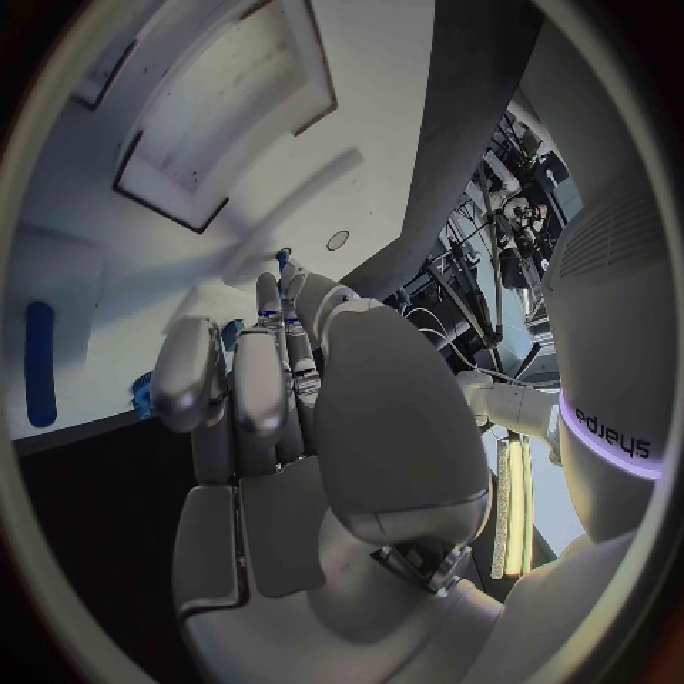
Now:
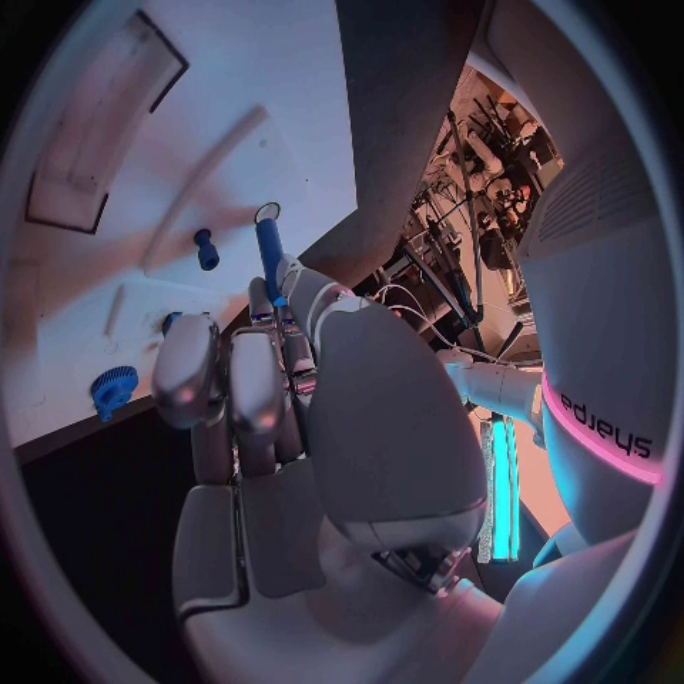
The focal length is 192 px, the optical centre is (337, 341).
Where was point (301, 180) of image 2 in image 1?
[367, 213]
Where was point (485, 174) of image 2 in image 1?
[502, 193]
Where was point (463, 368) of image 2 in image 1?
[485, 389]
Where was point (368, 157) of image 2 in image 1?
[418, 194]
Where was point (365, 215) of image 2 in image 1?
[403, 242]
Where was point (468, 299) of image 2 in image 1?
[488, 320]
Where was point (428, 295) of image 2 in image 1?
[449, 315]
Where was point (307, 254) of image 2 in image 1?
[351, 275]
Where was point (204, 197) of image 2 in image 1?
[296, 220]
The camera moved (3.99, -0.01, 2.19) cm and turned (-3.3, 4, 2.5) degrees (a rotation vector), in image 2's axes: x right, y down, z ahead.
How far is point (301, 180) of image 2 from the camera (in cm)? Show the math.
Match in image 1: (367, 213)
Lens distortion: too large to triangulate
Depth by eye ≈ 12.8 cm
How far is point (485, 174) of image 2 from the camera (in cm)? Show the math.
Match in image 1: (502, 193)
Lens distortion: too large to triangulate
Depth by eye ≈ 148.3 cm
